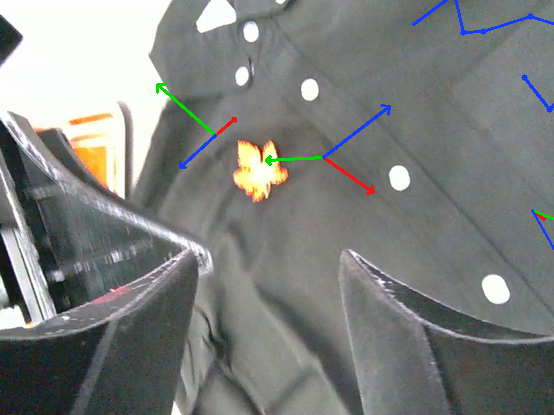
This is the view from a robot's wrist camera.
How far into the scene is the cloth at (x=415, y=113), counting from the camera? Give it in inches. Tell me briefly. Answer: Close to 8.1 inches.
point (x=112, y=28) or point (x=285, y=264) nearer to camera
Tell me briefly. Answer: Closer: point (x=285, y=264)
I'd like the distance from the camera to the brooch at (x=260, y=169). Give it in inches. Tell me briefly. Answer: I'd say 10.5 inches.
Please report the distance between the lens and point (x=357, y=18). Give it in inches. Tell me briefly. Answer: Its depth is about 8.4 inches.
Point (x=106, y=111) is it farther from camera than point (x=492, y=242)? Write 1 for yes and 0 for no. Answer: 1
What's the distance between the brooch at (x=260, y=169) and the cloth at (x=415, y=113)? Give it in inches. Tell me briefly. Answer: About 4.7 inches, straight-line.
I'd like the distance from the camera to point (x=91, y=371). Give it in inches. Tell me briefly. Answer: 2.4 inches or so.
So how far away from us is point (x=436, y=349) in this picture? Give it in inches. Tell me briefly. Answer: Maybe 2.5 inches.
